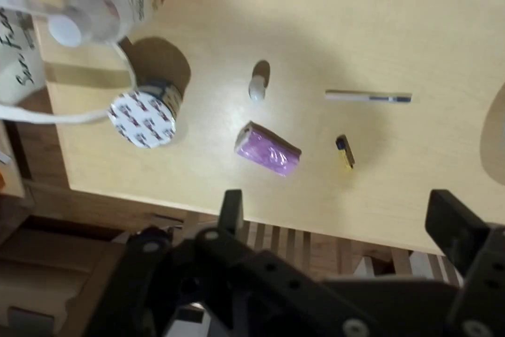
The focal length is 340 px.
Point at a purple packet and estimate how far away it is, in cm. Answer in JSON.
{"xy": [269, 151], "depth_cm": 62.0}
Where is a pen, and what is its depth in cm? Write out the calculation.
Location: (367, 97)
Edges: (325, 94), (411, 99)
Size in the image = √((411 - 325)² + (99 - 94)²) = 86 px
Actual size ≈ 13.9 cm
Depth = focal length · actual size / size in the image = 340 · 13.9 / 86 = 55.0 cm
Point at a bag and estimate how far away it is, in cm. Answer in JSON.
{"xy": [9, 61], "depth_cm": 58.1}
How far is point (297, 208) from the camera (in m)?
0.74
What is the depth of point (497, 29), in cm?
48.9
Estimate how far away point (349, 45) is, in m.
0.52
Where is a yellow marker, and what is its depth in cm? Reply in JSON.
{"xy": [344, 151], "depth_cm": 62.2}
